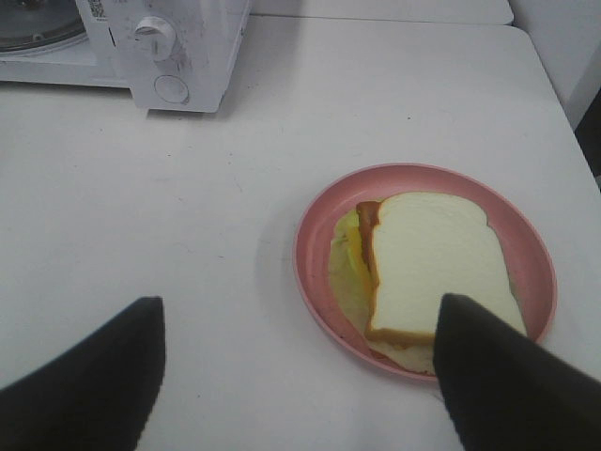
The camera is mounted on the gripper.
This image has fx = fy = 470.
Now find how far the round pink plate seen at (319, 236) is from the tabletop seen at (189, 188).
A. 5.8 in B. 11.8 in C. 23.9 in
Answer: A
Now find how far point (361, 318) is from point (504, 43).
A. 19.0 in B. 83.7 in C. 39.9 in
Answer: A
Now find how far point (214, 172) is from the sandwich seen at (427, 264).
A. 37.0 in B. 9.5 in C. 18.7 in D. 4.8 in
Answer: B
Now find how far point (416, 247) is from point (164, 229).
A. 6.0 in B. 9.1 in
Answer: B
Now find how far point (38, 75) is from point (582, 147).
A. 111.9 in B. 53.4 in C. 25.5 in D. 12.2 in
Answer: C
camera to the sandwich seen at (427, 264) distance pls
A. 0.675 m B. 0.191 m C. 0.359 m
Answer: C
